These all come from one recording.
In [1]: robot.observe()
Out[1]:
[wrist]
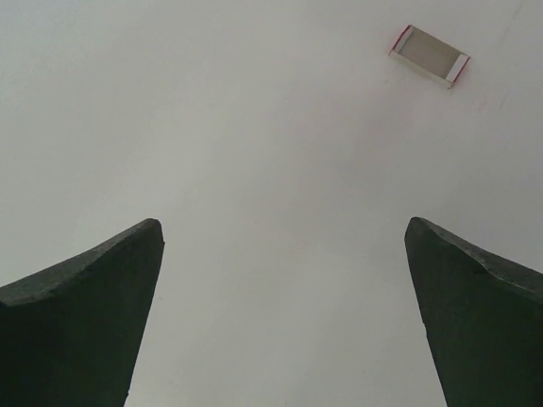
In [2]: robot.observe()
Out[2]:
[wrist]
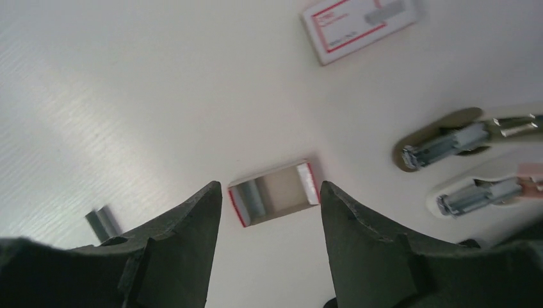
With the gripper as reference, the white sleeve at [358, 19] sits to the right.
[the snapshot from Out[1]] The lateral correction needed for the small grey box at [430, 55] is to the right.
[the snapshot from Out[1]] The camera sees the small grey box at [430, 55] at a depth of 39.7 cm.
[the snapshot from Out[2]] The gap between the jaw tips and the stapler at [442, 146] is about 13.9 cm.
